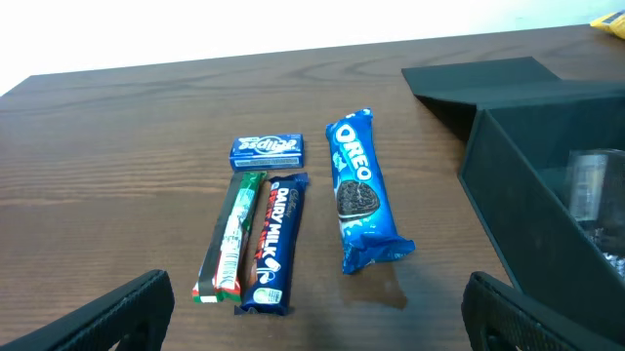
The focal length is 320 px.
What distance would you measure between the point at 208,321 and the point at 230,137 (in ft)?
0.744

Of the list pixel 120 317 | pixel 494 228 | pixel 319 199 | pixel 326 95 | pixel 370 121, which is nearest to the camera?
pixel 120 317

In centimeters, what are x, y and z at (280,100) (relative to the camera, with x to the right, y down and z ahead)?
(-4.9, -10.7, 45.1)

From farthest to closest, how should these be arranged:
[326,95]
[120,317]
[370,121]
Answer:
[326,95], [370,121], [120,317]

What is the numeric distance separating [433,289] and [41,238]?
0.361 metres

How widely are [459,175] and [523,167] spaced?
3.99 inches

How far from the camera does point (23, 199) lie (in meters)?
0.347

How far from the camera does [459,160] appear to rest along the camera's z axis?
0.334 meters

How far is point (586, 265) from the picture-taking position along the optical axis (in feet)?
0.540

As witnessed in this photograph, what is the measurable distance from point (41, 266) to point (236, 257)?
187 mm

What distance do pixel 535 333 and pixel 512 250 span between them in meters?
0.196

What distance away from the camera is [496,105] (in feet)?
0.841

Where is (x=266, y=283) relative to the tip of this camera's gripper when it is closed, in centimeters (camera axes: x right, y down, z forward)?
(-3.5, 4.4, 13.5)

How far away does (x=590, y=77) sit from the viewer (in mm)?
429

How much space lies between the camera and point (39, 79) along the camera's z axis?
0.589m

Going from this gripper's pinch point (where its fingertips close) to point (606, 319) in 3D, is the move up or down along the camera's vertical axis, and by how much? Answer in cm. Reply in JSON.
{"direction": "down", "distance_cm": 3.7}

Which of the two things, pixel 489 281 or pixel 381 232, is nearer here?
pixel 489 281

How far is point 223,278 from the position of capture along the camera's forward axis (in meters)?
0.237

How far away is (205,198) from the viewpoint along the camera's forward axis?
0.324 metres

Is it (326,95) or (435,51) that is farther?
(435,51)

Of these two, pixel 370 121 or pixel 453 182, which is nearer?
pixel 453 182

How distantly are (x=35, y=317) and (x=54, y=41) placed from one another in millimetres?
556

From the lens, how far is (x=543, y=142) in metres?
0.282

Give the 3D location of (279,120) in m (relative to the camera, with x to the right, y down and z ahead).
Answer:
(-0.047, -0.073, 0.416)

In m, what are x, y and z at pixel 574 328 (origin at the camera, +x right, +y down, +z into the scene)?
(0.051, 0.030, 0.062)

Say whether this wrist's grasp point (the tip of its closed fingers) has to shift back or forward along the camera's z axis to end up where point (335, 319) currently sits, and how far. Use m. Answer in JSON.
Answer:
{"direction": "forward", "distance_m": 0.132}

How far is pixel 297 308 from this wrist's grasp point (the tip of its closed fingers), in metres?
0.154
